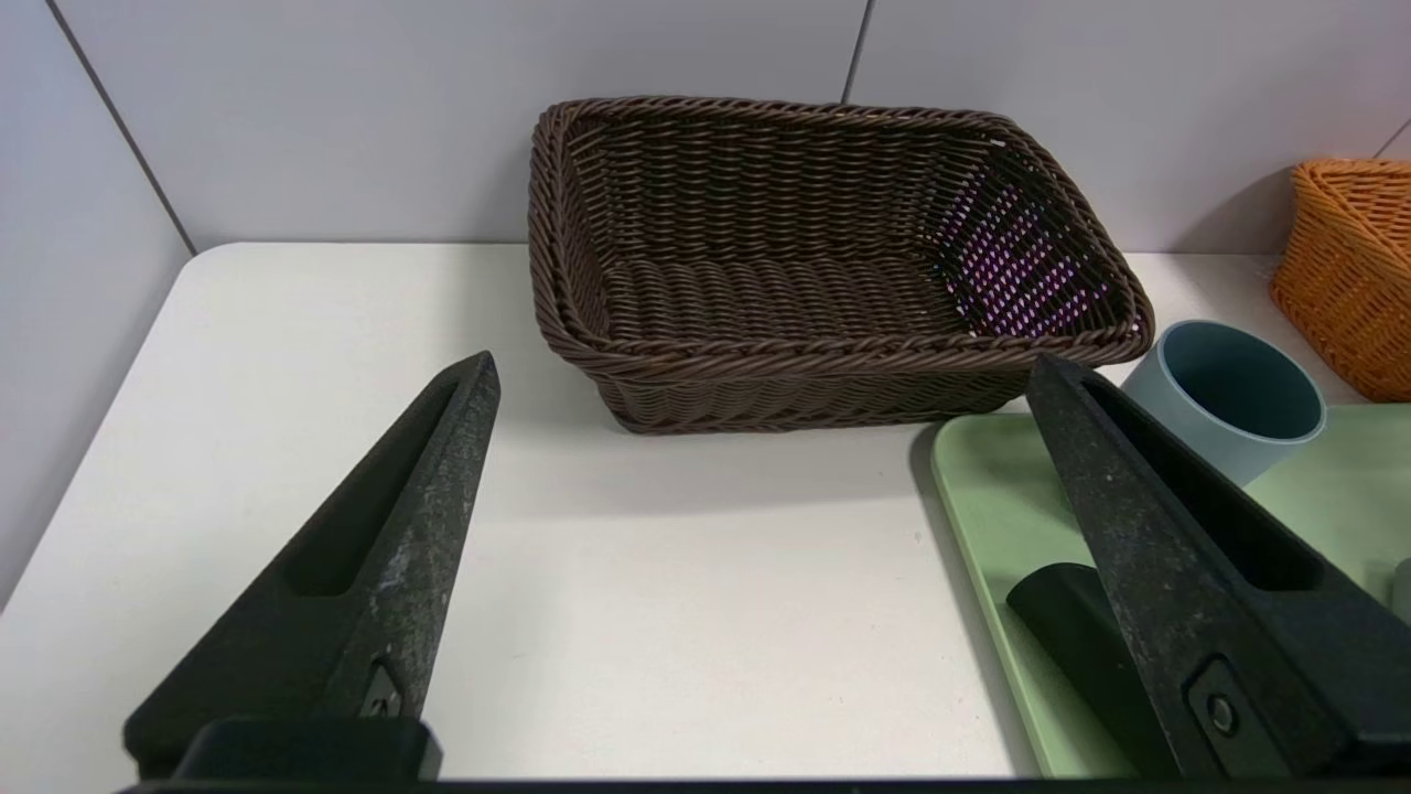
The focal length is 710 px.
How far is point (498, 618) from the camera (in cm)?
31.5
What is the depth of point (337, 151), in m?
0.410
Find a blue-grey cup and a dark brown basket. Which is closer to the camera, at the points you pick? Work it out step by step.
Blue-grey cup: at (1231, 395), depth: about 34.2 cm
Dark brown basket: at (820, 266), depth: about 47.5 cm
Compare the depths: 34.2 < 47.5
Closer: blue-grey cup
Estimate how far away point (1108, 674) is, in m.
0.294
